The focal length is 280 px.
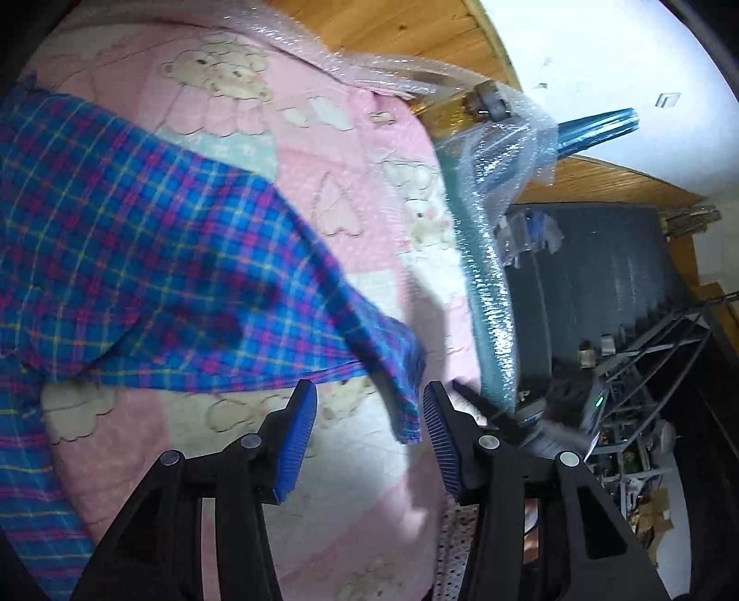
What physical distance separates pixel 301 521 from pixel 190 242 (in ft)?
0.63

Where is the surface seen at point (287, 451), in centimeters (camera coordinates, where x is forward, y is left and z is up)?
(7.5, 2.4, -4.2)

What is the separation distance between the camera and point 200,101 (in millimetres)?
129

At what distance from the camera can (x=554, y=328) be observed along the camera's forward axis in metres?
1.47

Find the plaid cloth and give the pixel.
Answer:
[153, 259]

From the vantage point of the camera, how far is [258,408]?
0.15m

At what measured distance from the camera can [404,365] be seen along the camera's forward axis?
251 millimetres

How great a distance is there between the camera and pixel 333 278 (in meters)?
0.20

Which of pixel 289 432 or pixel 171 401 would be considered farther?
pixel 171 401

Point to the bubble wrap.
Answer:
(499, 153)

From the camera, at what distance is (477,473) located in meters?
0.07

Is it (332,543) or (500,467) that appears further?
(332,543)

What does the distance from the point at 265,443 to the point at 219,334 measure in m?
0.09

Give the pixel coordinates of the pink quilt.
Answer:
(370, 222)

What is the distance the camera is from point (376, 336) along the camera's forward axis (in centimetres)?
22.2

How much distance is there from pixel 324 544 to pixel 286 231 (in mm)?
234

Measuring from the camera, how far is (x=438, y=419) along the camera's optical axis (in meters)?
0.10

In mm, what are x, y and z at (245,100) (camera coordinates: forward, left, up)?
(156, 94, 160)

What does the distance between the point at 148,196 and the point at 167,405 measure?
0.11 m

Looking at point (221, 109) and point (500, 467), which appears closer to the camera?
point (500, 467)
